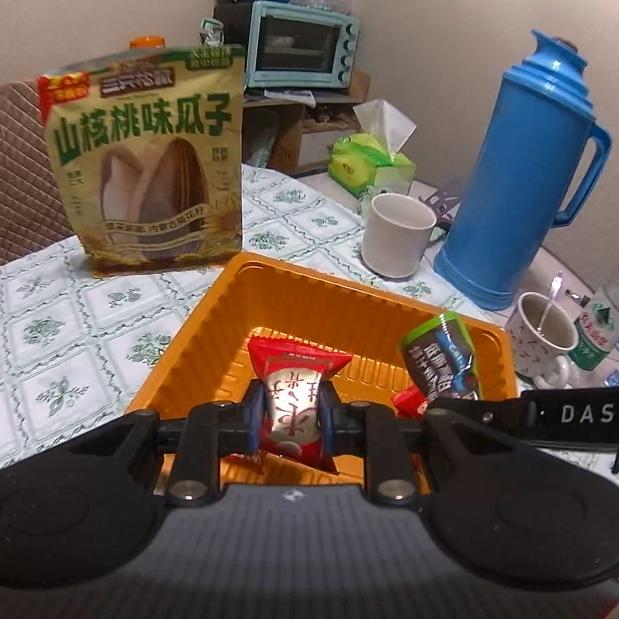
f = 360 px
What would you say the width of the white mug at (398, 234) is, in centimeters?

About 7.9 cm.

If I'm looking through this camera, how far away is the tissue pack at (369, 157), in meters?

About 0.558 m.

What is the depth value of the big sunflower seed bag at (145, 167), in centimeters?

About 30.0 cm.

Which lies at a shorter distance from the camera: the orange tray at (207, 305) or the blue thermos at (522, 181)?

The orange tray.

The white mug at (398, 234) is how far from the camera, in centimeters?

About 39.0 cm.

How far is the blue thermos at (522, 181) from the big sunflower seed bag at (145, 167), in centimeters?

About 40.0 cm.

